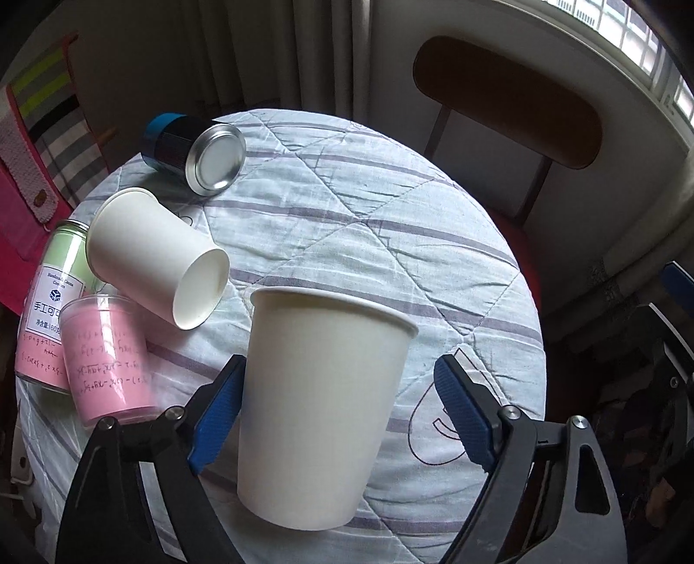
Question: Which object has the greater depth, the tin @ (194, 152) or pixel (367, 397)?
Answer: the tin @ (194, 152)

Question: Which object has the greater depth, pixel (401, 153) or the cup @ (320, 408)?
Answer: pixel (401, 153)

Question: Which object has the greater depth, pixel (556, 198) or pixel (136, 417)?
Answer: pixel (556, 198)

Question: Which object has the greater depth, pixel (205, 292) or pixel (394, 228)?
Answer: pixel (394, 228)

Question: What's the range from the camera to pixel (253, 73)? [mm]
Answer: approx. 664 mm

Question: Checking: how far is pixel (556, 198) from the tin @ (194, 152)? [mm]
Answer: approx. 749 mm

